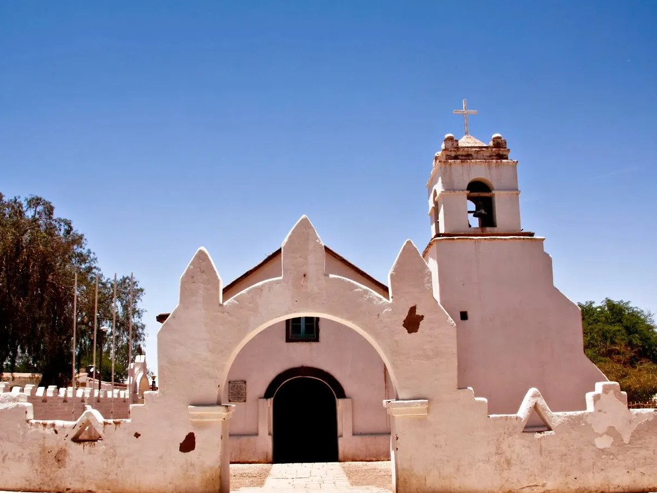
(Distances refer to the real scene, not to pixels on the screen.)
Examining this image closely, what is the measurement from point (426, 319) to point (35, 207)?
93.9 ft

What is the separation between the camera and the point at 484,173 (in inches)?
620

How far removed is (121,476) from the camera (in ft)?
27.3

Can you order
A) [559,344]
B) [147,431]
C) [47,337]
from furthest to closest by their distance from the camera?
[47,337]
[559,344]
[147,431]

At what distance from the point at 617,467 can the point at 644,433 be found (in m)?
0.61

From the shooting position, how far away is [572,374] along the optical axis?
1464cm

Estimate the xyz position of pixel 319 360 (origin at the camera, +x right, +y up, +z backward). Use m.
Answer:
(-0.25, -3.04, -16.44)

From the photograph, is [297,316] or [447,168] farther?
[447,168]

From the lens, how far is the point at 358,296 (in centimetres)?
879

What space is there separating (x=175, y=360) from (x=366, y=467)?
288 inches

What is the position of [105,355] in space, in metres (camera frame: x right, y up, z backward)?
(-16.88, -8.28, -46.06)

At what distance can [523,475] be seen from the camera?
27.6ft

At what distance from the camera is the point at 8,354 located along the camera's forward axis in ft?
84.4

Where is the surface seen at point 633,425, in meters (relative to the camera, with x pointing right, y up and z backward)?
(4.24, -2.48, -8.68)

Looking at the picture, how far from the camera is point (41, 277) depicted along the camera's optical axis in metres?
25.6

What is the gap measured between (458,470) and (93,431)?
17.1 ft

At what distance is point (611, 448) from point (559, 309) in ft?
22.4

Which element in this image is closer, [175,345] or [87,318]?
[175,345]

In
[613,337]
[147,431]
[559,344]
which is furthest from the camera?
[613,337]

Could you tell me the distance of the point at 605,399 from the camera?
28.5 ft

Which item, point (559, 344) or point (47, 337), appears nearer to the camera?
point (559, 344)

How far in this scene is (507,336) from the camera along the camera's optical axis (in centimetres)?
1484

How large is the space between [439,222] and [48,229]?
2283cm
